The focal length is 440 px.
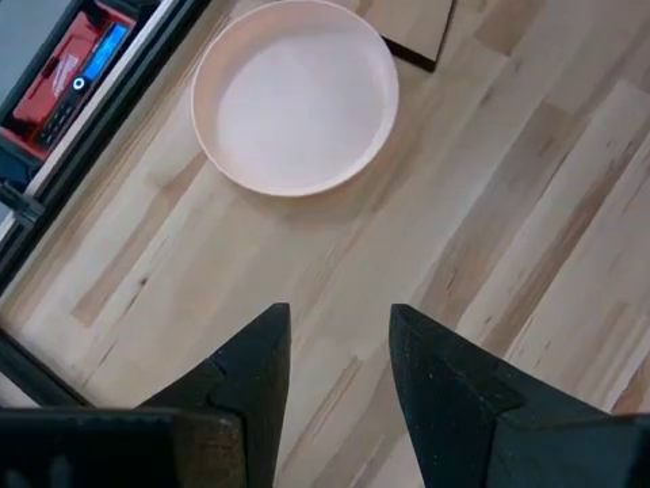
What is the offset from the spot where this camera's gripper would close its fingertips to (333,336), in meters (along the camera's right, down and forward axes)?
(0.002, 0.059, 0.267)

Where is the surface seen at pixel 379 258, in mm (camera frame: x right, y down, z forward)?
(47, 12, 383)

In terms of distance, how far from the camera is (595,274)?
367 millimetres

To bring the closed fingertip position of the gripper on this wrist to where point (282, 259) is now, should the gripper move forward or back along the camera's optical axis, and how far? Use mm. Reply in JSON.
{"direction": "forward", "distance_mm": 280}

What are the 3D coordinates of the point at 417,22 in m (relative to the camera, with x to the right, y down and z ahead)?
(0.086, -0.207, 0.413)

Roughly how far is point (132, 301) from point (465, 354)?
377 millimetres

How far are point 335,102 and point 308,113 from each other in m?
0.027

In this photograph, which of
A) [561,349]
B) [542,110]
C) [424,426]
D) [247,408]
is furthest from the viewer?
[542,110]

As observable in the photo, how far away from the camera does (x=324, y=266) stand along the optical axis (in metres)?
0.386

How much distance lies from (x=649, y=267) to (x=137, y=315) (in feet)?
1.437

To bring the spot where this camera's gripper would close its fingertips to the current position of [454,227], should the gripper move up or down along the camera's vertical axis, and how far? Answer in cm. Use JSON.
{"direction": "up", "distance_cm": 3.4}

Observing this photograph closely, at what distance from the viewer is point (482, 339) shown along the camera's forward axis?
367mm

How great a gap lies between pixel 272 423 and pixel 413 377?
0.030 meters

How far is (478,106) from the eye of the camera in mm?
396

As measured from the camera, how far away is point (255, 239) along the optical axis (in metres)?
0.394

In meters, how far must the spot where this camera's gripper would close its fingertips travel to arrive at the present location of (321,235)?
0.282

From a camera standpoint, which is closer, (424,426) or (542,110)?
(424,426)

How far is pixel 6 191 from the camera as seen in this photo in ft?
1.270

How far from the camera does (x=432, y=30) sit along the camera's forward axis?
0.410 meters

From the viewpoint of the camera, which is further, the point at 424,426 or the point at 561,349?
the point at 561,349

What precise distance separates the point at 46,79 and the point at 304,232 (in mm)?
887

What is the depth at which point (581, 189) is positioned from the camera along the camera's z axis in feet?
1.240

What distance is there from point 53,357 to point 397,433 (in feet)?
1.039

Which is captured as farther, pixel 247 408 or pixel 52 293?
pixel 52 293

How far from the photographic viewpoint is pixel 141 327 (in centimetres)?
39.0

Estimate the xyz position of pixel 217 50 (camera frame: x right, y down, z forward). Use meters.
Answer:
(-0.101, -0.181, 0.407)

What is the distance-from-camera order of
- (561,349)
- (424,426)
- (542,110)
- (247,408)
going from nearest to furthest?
(247,408) < (424,426) < (561,349) < (542,110)
